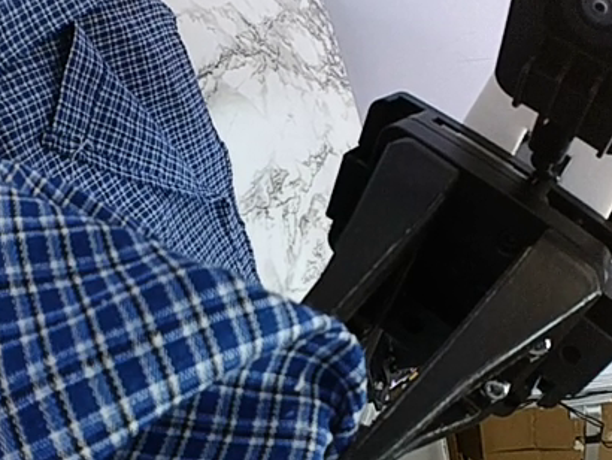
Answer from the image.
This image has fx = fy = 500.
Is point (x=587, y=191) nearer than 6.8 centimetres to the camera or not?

No.

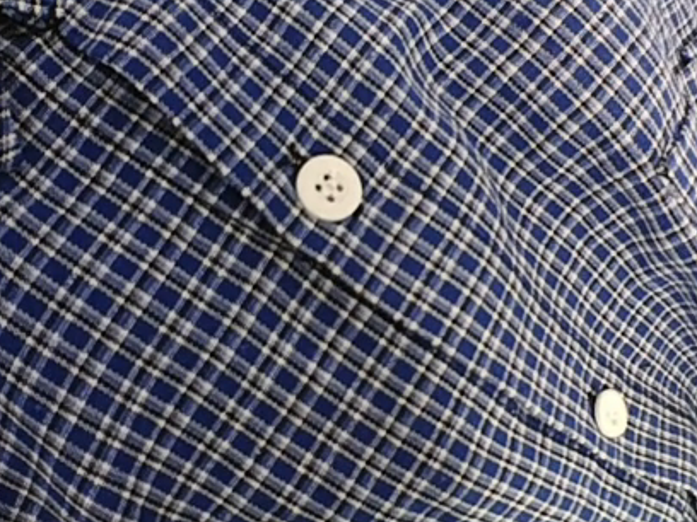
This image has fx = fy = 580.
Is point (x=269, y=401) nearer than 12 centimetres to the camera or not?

Yes.

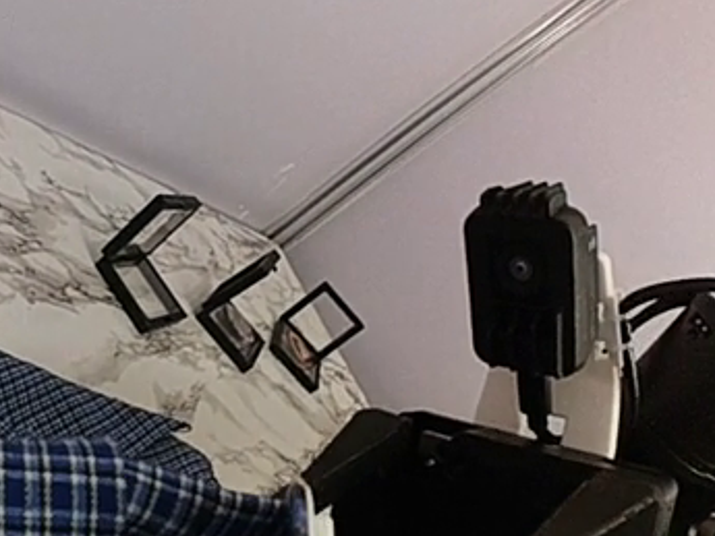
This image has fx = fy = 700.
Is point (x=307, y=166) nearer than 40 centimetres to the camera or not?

No.

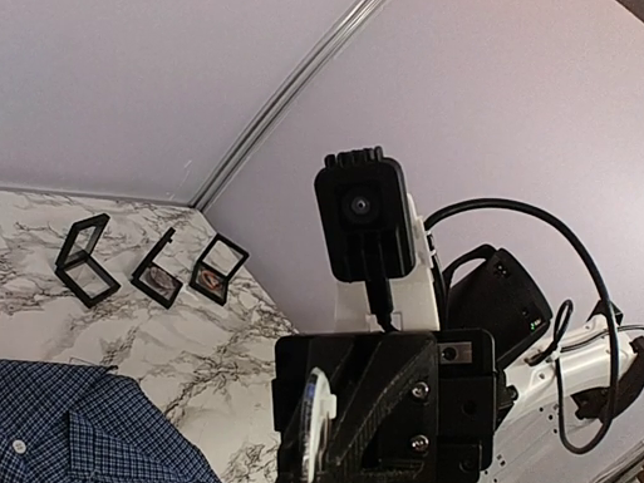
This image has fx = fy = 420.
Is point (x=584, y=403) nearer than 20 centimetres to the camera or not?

No.

